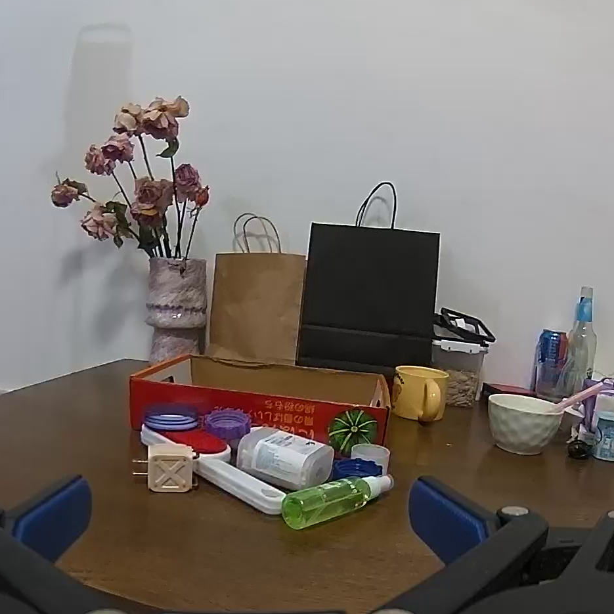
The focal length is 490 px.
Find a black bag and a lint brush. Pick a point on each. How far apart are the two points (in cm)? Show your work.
Black bag: pixel (370, 291), depth: about 90.6 cm
Lint brush: pixel (245, 485), depth: about 45.4 cm
Offset in the image plane: about 34.0 cm
Depth offset = 90.6 - 45.4 = 45.2 cm
Distance = sqrt(offset in the image plane^2 + depth offset^2) = sqrt(34.0^2 + 45.2^2) = 56.6 cm
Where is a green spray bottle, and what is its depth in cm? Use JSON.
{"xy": [333, 502], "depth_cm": 42.0}
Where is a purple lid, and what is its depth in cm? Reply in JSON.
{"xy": [228, 421], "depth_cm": 56.8}
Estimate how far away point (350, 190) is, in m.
0.990
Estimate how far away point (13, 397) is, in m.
0.739
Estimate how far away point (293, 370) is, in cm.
80.9
